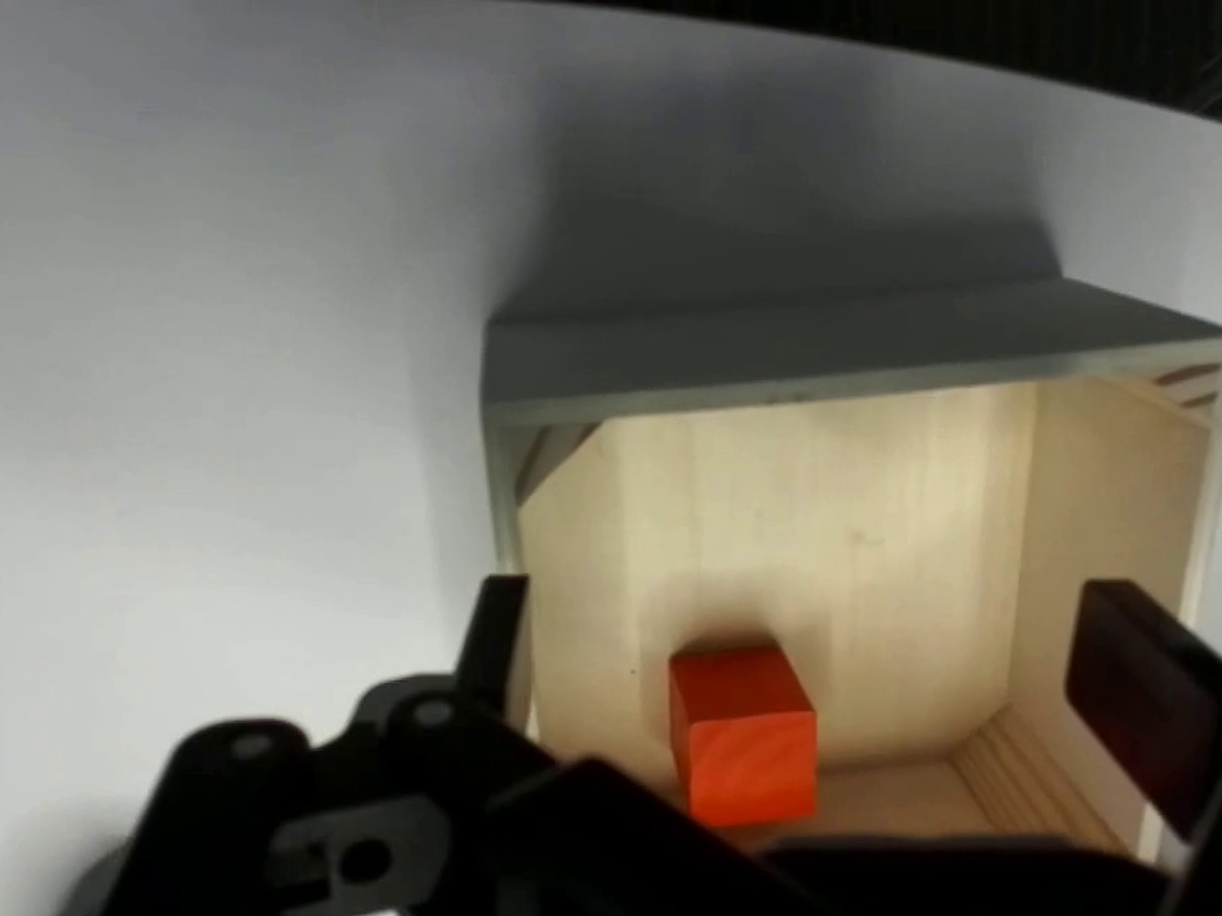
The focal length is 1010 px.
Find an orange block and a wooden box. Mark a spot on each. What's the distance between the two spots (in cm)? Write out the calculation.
Orange block: pixel (751, 759), depth ≈ 23.6 cm
Wooden box: pixel (861, 346), depth ≈ 18.4 cm
Offset across the image ≈ 8.9 cm
Depth offset = 23.6 - 18.4 = 5.2 cm
Total distance = √(offset across the image² + depth offset²) = √(8.9² + 5.2²) = 10.3 cm
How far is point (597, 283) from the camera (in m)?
0.217
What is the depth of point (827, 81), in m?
0.207
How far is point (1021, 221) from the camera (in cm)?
22.3
